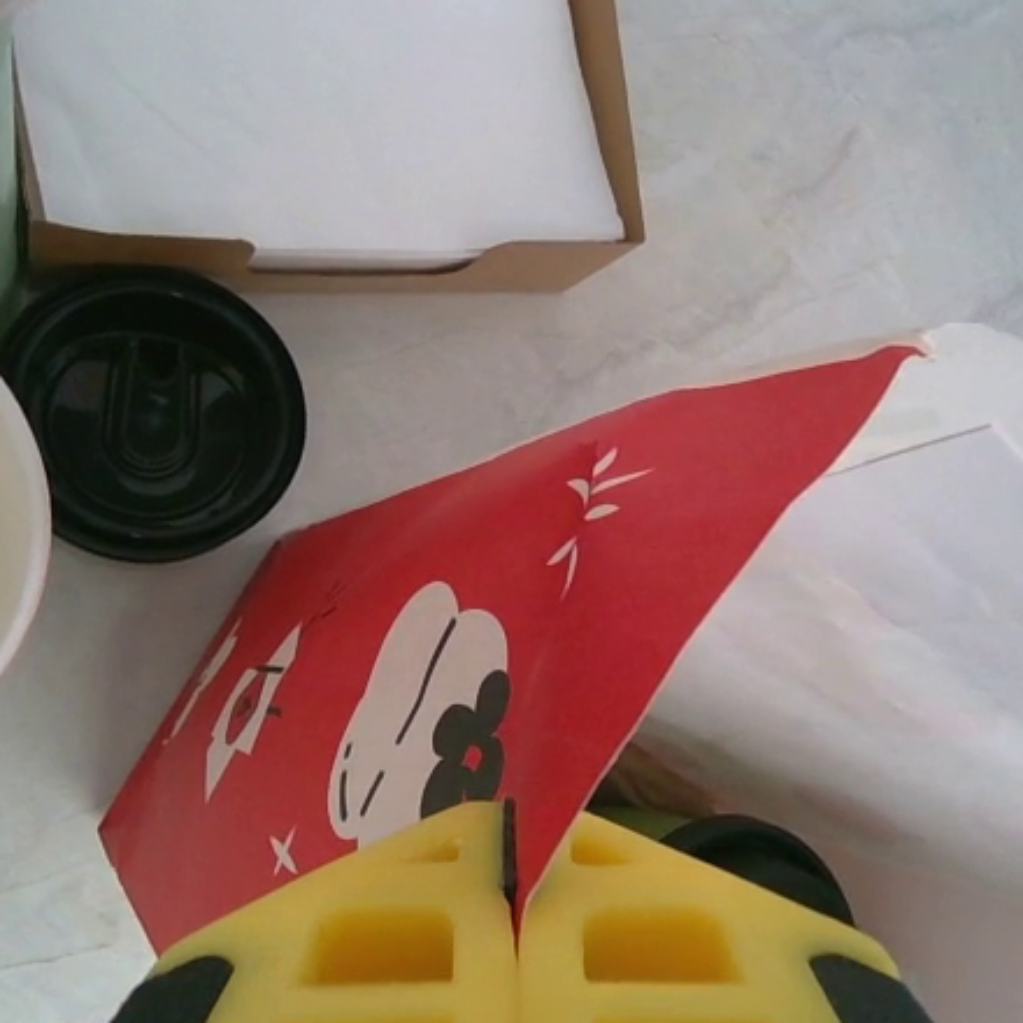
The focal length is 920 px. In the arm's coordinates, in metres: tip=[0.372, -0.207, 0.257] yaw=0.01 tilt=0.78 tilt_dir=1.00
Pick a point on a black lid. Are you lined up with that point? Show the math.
Black lid: at (156, 387)
Going straight down, the gripper lands at: (183, 733)
Error right in the image ≈ -0.014 m
Error up in the image ≈ 0.107 m
Image right, in the arm's axes = (cos(yaw), sin(yaw)) = (cos(0.01), sin(0.01)) = (1.000, 0.010)
Image up, in the arm's axes = (-sin(yaw), cos(yaw)) = (-0.010, 1.000)
Move = error right * image right + error up * image up = -0.014 * (1.000, 0.010) + 0.107 * (-0.010, 1.000) = (-0.015, 0.107) m
New position = tip + move = (0.372, -0.207) + (-0.015, 0.107) = (0.357, -0.100) m
Distance to move = sqrt((-0.015)^2 + 0.107^2) = 0.108 m
Lined up (within 0.02 m)? 0.108 >= 0.02, so no
